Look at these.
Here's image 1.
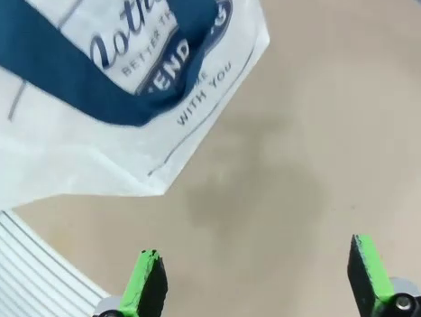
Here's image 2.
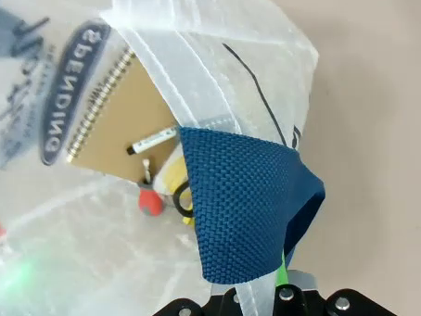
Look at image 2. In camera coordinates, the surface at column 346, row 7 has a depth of 325 millimeters.
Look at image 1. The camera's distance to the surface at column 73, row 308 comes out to 426 millimeters.
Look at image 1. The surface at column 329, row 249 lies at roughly 391 millimeters from the camera.
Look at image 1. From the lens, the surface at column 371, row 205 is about 387 millimeters away.
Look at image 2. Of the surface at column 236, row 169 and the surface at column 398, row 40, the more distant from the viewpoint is the surface at column 398, row 40.
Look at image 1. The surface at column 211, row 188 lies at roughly 402 millimeters from the camera.
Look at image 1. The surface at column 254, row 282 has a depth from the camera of 399 millimeters.
